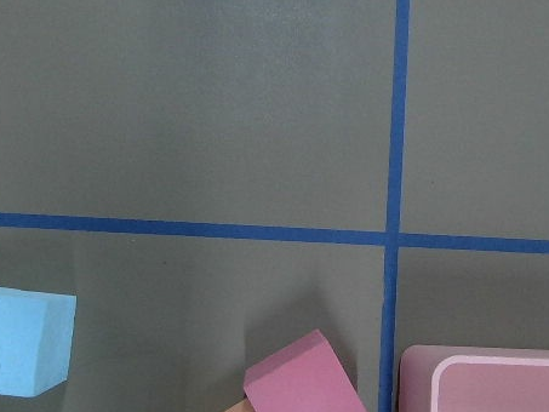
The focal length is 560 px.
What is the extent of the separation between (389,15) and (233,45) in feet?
0.388

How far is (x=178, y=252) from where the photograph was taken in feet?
1.321

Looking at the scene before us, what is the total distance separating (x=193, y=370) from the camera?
0.396 meters

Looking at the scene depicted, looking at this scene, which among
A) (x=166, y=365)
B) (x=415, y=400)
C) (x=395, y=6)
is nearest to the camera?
(x=415, y=400)

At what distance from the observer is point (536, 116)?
16.60 inches

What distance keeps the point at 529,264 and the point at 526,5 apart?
0.195 meters

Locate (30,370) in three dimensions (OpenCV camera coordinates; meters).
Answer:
(-0.148, 0.100, 0.333)

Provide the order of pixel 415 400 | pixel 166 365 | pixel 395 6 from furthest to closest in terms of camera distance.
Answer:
pixel 395 6, pixel 166 365, pixel 415 400

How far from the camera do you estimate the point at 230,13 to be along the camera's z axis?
42.0 cm

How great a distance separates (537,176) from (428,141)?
3.37 inches

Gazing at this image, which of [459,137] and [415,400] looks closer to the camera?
[415,400]

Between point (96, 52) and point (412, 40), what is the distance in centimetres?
23.3

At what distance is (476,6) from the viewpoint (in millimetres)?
427

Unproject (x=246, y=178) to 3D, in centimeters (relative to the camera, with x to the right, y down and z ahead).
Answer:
(-2.0, -2.0, 40.9)

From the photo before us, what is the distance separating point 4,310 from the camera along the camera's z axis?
33.7cm

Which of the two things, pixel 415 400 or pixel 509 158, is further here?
pixel 509 158

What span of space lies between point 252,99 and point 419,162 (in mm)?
132

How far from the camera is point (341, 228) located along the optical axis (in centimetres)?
40.9

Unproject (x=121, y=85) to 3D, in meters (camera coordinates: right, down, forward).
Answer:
(-0.111, -0.087, 0.412)

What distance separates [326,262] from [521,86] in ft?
0.645

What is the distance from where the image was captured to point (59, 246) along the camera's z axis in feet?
1.313

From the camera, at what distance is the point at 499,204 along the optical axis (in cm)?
41.5
